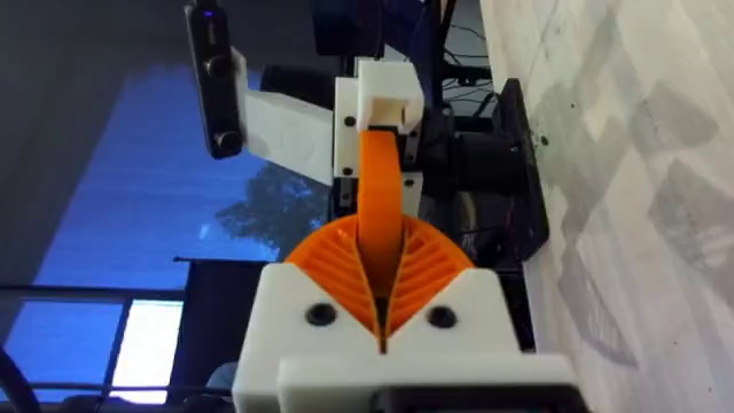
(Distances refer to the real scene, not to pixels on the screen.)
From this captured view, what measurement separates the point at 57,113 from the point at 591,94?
338.4cm

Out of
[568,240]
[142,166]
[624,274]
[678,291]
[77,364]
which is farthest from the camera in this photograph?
[142,166]

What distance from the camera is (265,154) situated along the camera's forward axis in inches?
13.92

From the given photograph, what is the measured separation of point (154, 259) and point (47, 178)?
0.902 m

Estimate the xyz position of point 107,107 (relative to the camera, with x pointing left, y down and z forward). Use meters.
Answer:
(1.792, -0.630, 2.831)

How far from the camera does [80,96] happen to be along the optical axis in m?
2.843

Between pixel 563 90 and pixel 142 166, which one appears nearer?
pixel 563 90

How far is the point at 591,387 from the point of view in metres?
0.306

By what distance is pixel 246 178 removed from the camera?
2734mm

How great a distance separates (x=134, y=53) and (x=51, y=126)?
0.745 m

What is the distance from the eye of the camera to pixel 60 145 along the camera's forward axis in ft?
8.913

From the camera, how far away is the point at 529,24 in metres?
0.457

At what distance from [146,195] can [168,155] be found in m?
0.296

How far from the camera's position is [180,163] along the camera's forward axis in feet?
8.959

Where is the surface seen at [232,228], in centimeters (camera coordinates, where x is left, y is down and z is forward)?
(86.9, 17.8, 260.8)

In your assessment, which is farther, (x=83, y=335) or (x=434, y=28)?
(x=83, y=335)

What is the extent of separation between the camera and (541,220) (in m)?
0.390

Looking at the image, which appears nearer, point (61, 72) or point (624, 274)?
point (624, 274)

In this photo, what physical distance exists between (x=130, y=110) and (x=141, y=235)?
0.898 m

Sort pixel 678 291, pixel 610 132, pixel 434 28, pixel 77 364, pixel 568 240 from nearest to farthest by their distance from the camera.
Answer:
pixel 678 291 → pixel 610 132 → pixel 568 240 → pixel 434 28 → pixel 77 364

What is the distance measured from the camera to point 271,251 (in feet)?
8.440

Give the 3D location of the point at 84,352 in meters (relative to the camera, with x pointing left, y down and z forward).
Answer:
(1.613, 0.857, 2.344)

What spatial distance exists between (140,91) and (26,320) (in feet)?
5.160
